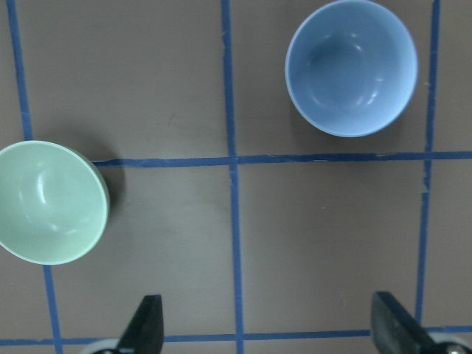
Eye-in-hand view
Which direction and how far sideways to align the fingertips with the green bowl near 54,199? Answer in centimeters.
23.2 to the left
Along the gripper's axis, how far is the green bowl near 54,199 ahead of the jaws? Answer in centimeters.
24.6
